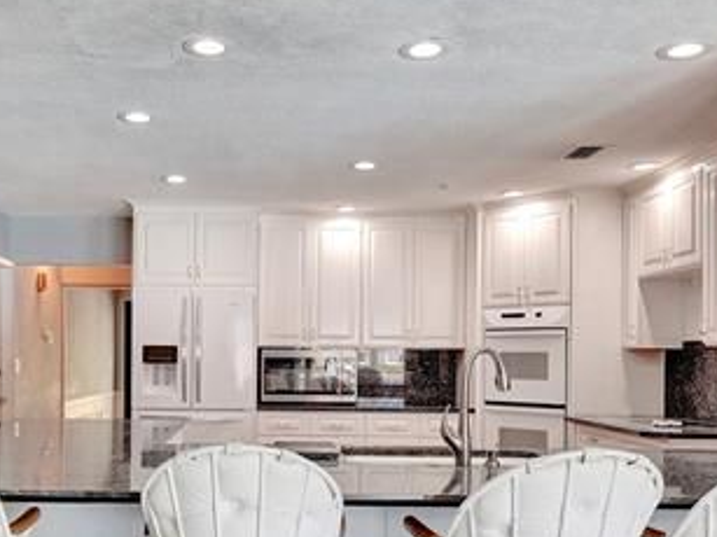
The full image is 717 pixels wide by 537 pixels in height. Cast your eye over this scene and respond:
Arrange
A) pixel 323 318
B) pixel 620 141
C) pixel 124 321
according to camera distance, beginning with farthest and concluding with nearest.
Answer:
1. pixel 124 321
2. pixel 323 318
3. pixel 620 141

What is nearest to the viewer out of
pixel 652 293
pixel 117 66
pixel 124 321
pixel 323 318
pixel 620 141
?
pixel 117 66

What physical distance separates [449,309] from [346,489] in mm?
4046

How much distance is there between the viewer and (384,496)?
7.46 feet

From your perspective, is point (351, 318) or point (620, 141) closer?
point (620, 141)

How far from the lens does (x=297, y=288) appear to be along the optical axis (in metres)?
6.22

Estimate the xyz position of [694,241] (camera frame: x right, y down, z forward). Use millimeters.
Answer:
(1716, -108, 4661)

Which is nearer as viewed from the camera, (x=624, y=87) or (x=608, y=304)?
(x=624, y=87)

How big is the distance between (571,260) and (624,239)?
0.33 m

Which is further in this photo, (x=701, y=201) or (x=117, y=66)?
(x=701, y=201)

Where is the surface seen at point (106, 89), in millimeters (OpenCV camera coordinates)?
(-1032, -709, 3411)

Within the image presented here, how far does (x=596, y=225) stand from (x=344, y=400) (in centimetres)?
210

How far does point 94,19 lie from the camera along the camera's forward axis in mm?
2710

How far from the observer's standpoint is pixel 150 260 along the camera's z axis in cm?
602

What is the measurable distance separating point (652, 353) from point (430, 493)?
11.8 ft

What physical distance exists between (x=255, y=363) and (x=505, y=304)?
1805 millimetres

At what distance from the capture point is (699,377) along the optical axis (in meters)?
5.22

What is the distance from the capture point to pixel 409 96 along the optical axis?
142 inches

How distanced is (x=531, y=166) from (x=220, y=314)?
2.41 m

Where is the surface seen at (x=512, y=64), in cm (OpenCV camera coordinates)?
(53, -72, 323)

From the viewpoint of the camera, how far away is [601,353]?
5.45 metres

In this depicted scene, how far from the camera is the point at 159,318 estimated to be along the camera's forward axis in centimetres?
599

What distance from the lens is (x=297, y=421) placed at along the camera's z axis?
6.00 metres
